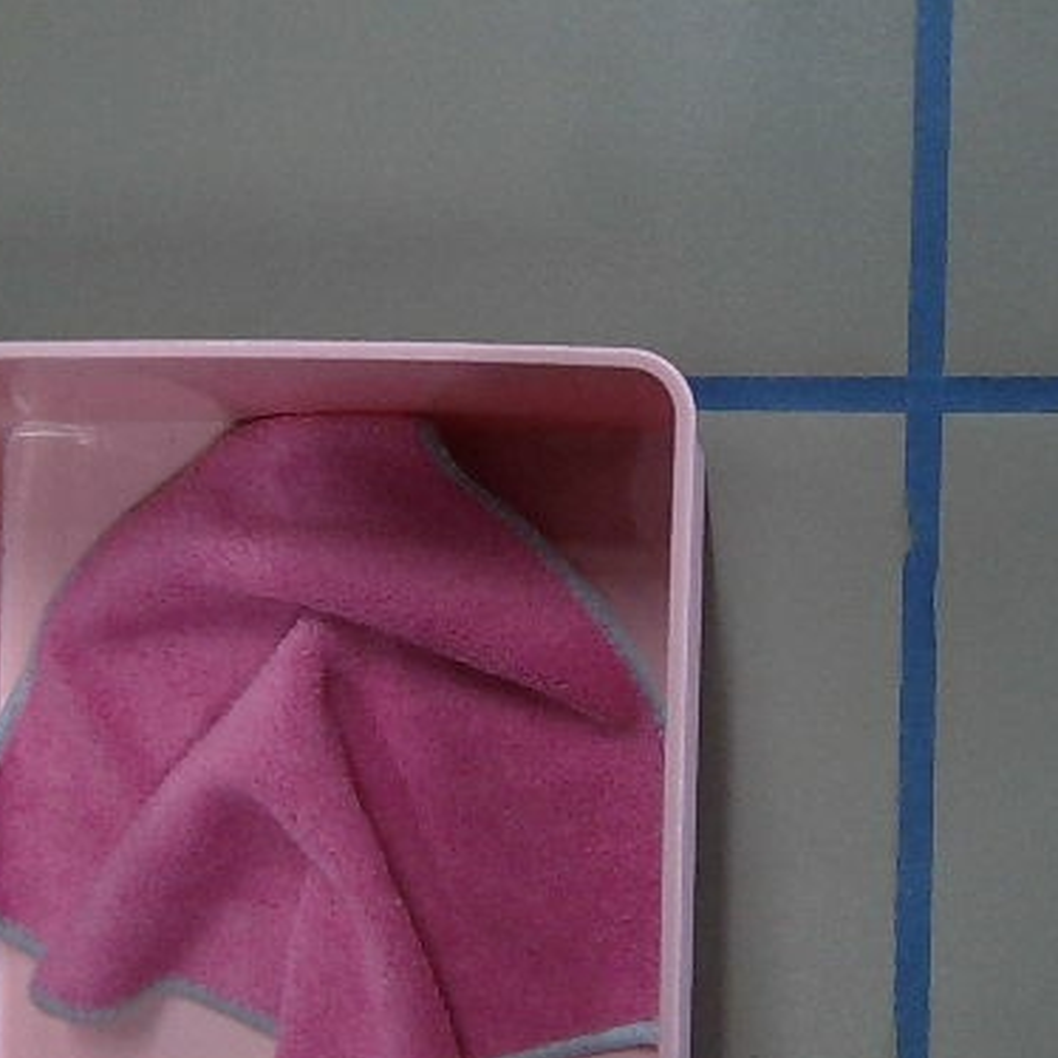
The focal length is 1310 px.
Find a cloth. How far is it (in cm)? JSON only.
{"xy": [318, 768], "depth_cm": 36.8}
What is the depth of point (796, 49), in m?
0.384
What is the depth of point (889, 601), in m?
0.380
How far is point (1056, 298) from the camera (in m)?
0.373
